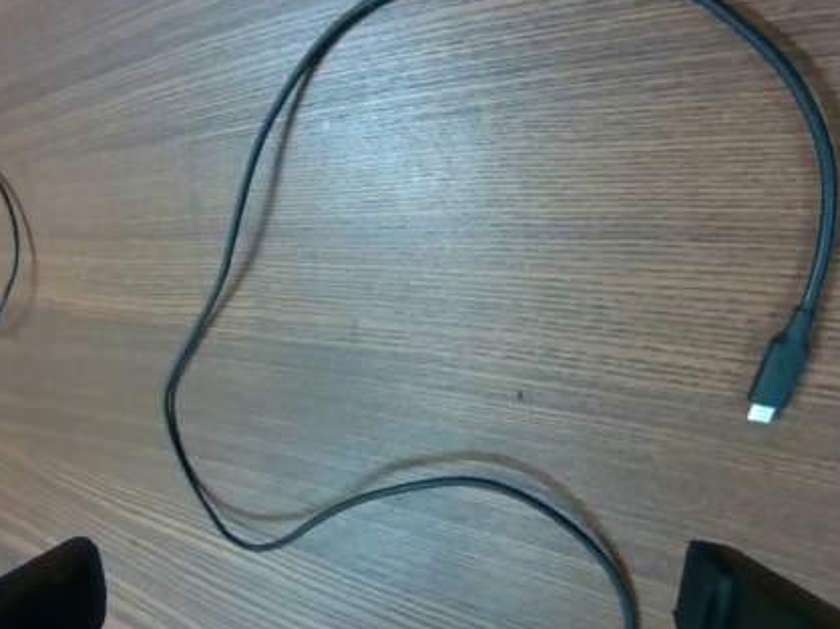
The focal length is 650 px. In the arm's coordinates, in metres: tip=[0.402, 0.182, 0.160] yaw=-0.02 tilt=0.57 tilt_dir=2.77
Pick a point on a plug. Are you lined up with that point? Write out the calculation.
Plug: pixel (782, 364)
Where the gripper would land: (645, 335)
Error right in the image ≈ 0.044 m
Error up in the image ≈ -0.003 m
Image right, in the arm's axes = (cos(yaw), sin(yaw)) = (cos(-0.02), sin(-0.02)) = (1.000, -0.020)
Image up, in the arm's axes = (-sin(yaw), cos(yaw)) = (0.020, 1.000)
Move = error right × image right + error up × image up = 0.044 × (1.000, -0.020) + (-0.003) × (0.020, 1.000) = (0.044, -0.004) m
New position = tip + move = (0.402, 0.182) + (0.044, -0.004) = (0.446, 0.178) m
Length of the move = √(0.044² + (-0.004)²) = 0.044 m
Lined up (within 0.02 m)? 0.044 ≥ 0.02, so no
